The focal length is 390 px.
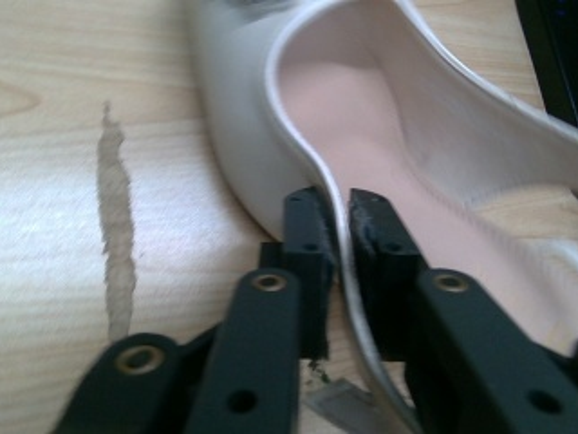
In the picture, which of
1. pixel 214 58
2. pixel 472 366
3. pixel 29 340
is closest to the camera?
pixel 472 366

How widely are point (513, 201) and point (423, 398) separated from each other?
0.474 ft

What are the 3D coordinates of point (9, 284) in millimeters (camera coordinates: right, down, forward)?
(-76, 18, 106)

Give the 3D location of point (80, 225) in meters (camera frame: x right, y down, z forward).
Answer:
(-0.062, 0.002, 0.116)

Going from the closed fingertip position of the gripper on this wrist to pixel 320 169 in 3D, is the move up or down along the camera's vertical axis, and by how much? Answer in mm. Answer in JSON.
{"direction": "up", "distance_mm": 19}

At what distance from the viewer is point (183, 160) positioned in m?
0.130

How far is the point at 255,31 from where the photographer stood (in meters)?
0.132

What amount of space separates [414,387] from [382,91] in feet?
0.403

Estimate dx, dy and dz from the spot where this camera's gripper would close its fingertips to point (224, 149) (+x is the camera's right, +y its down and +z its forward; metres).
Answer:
(-0.033, -0.029, 0.018)

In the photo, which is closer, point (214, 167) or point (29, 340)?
point (29, 340)

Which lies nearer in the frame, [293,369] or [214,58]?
[293,369]

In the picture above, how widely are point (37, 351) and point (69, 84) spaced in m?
0.080

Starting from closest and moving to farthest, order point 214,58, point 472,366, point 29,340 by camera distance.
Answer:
point 472,366, point 29,340, point 214,58

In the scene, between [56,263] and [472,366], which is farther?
[56,263]

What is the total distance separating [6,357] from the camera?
103 mm

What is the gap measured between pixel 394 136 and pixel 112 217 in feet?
0.366

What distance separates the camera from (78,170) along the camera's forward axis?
0.118 metres

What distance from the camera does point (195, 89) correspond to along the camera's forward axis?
0.137m

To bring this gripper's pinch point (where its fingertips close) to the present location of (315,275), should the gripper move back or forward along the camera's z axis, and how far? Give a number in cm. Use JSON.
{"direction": "back", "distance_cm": 3.3}

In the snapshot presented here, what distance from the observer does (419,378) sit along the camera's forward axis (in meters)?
0.072

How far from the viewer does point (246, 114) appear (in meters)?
0.127

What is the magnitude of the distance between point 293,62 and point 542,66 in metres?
0.148

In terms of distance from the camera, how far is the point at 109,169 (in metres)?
0.121

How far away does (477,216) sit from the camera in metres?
0.170

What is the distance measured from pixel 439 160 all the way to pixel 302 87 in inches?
2.50

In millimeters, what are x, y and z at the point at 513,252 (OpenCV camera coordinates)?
(101, 16, 173)

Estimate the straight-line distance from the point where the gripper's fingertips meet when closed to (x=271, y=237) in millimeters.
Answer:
26
